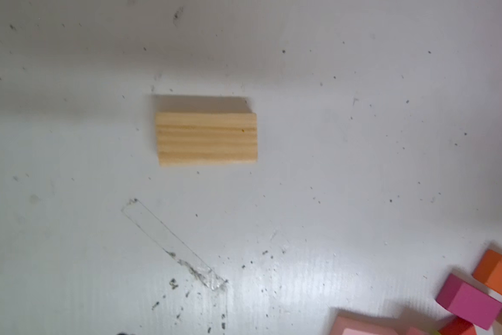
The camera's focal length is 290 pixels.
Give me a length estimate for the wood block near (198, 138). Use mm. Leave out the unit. 59
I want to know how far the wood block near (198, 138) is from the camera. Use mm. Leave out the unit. 173
